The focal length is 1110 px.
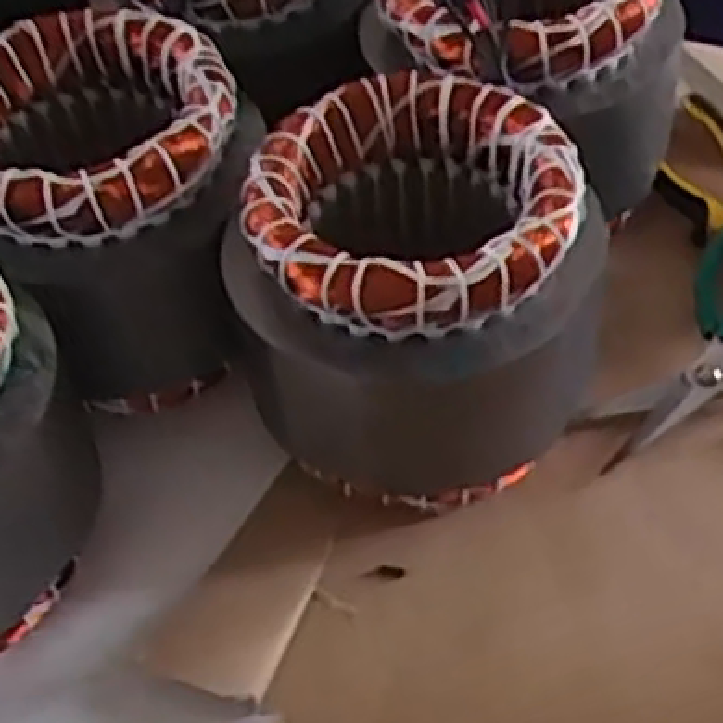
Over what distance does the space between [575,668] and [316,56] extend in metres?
0.311

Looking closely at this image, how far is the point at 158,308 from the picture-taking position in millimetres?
496

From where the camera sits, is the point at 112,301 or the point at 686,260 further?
the point at 686,260

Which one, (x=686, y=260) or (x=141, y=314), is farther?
(x=686, y=260)

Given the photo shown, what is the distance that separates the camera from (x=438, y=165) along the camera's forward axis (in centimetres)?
48.7

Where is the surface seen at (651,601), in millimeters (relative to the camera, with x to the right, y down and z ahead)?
(120, 99, 451)

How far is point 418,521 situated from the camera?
1.603 ft

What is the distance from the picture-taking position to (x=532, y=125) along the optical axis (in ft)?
1.482

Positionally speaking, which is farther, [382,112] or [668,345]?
[668,345]

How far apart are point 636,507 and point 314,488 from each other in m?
0.143

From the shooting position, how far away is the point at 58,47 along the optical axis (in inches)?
20.63

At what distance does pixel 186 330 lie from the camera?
0.508 m

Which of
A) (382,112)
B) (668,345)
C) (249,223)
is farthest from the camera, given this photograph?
(668,345)

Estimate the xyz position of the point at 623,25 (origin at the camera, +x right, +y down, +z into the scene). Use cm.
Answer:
(11.8, -15.1, 50.0)

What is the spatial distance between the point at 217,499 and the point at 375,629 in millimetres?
98

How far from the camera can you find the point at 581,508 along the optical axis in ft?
1.577

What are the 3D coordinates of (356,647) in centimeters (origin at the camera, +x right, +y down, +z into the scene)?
(-0.2, 11.6, 44.7)

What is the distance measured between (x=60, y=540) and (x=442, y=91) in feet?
0.790

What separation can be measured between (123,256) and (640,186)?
26.9 centimetres

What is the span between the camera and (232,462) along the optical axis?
1.684 ft

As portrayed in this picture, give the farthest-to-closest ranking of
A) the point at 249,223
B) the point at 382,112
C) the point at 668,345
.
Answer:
the point at 668,345 > the point at 382,112 > the point at 249,223

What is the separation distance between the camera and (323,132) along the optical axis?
0.464m

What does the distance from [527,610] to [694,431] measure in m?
0.118
